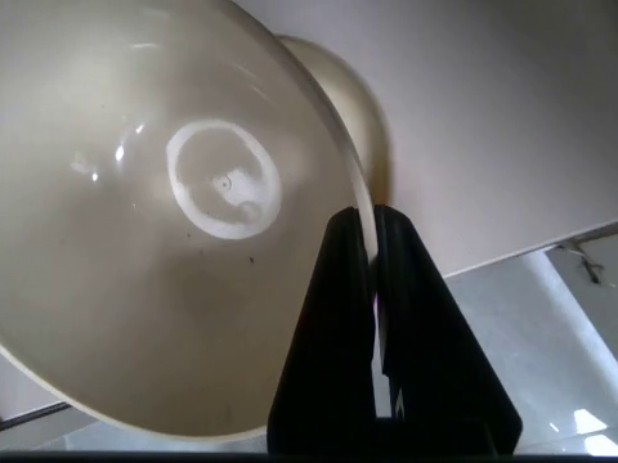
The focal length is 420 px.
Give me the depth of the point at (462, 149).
About 7.5 in.

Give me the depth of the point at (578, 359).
About 21.5 in.

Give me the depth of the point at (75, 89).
About 7.3 in.

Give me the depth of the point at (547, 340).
About 22.1 in.

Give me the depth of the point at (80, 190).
About 8.1 in.

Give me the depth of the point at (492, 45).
About 7.3 in.

